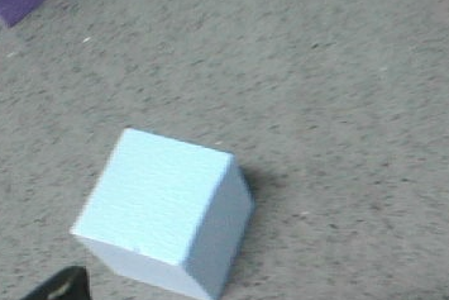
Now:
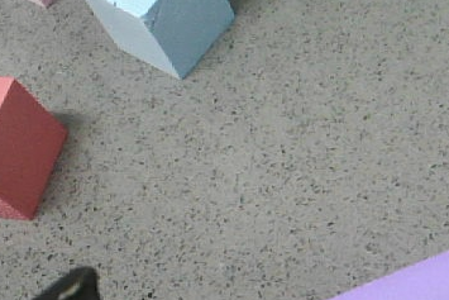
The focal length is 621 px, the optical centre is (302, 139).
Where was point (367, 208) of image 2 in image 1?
out of view
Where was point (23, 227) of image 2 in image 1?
out of view
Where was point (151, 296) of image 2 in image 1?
out of view
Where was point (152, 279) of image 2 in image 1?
out of view
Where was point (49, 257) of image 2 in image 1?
out of view
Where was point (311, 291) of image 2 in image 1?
out of view
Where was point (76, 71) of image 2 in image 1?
out of view
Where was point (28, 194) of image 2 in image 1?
out of view
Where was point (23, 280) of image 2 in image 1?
out of view
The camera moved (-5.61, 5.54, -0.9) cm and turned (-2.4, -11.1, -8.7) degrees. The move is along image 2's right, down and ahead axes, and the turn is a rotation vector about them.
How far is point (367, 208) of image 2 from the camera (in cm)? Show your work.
In image 1: out of view, so can't triangulate
Estimated depth ≈ 33.6 cm
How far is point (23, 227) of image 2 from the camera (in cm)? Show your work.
In image 1: out of view, so can't triangulate
Estimated depth ≈ 37.2 cm
